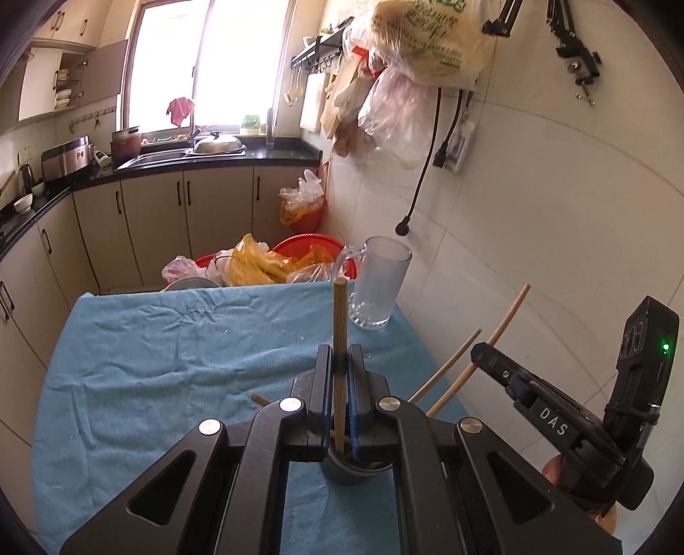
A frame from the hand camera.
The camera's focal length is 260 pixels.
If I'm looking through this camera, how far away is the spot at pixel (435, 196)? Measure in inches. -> 21.8 inches
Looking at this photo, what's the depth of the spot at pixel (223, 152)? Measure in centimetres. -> 116.2 centimetres
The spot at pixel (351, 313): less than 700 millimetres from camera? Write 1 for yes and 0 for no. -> 1
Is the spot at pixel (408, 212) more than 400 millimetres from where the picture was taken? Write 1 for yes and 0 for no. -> 1
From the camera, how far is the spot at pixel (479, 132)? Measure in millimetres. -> 398 millimetres
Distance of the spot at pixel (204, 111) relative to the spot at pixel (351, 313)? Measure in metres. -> 1.752 metres
